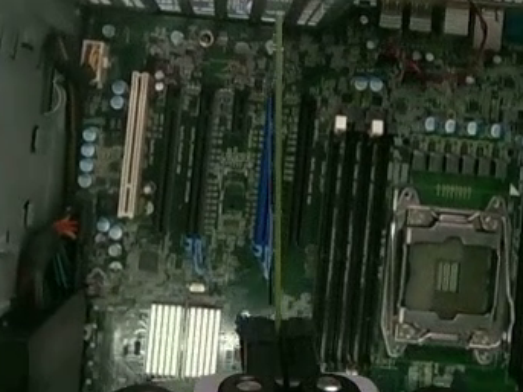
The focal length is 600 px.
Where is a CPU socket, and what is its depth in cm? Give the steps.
Position in the image: (447, 260)
Edges: (445, 344), (447, 207)
Span in the image = sqrt((447 - 445)**2 + (344 - 207)**2) = 137 px
Actual span ~ 8.3 cm
Depth = focal length * actual span / span in the image = 600 * 8.3 / 137 = 36.4 cm
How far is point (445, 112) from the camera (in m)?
0.37
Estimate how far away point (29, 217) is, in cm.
30.8
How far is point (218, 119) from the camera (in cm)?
36.8
